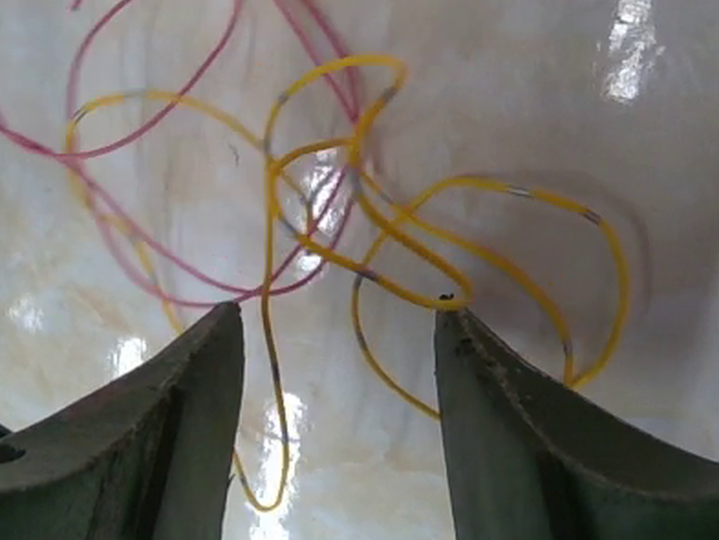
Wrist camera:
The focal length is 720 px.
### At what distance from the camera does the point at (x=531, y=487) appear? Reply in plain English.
Roughly 8 centimeters.

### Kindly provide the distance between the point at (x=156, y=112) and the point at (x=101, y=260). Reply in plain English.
About 5 centimeters.

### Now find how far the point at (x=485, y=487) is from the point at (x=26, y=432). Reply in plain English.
Straight line: 6 centimeters.

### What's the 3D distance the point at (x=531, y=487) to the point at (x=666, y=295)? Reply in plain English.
roughly 7 centimeters

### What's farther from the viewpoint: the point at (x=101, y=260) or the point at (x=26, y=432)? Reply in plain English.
The point at (x=101, y=260).

